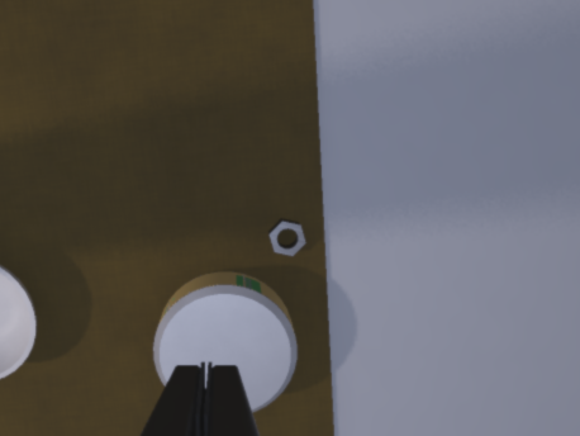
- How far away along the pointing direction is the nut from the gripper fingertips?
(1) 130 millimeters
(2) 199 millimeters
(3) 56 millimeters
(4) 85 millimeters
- 2
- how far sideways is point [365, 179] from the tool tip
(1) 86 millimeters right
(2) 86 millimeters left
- 1
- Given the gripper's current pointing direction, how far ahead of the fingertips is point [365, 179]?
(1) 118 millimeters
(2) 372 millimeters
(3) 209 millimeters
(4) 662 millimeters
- 3
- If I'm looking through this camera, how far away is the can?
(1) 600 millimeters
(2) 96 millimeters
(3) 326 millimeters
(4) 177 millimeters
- 3
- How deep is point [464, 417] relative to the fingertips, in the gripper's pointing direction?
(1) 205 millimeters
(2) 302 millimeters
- 1
